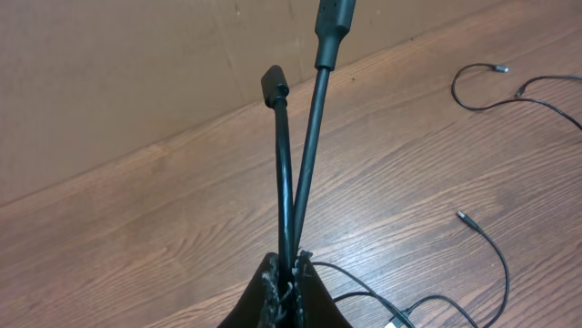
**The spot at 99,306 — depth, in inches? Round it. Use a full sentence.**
From the viewpoint of this photo, the spot at 99,306 is 21 inches away.

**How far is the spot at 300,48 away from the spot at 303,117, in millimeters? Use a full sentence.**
Measured point to point, the spot at 300,48 and the spot at 303,117 are 148 millimeters apart.

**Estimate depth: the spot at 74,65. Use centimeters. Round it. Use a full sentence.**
Relative to the camera, the spot at 74,65 sits at a depth of 49 centimeters.

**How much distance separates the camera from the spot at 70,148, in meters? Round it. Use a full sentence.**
Looking through the camera, the spot at 70,148 is about 0.62 meters away.

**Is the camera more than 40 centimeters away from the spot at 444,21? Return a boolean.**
true

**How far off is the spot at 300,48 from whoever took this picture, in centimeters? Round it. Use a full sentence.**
The estimated depth of the spot at 300,48 from the camera is 64 centimeters.

